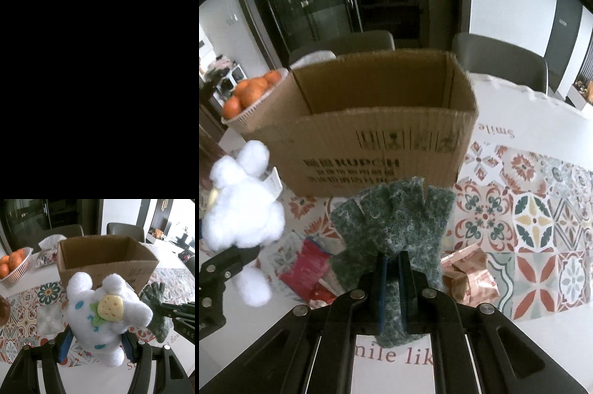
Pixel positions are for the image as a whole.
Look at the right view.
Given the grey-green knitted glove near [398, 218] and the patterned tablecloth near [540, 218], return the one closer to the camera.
The grey-green knitted glove
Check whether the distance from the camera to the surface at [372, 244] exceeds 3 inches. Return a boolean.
True
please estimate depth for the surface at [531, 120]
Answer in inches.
13.0 inches
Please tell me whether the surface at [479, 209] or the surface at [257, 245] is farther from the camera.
The surface at [479, 209]
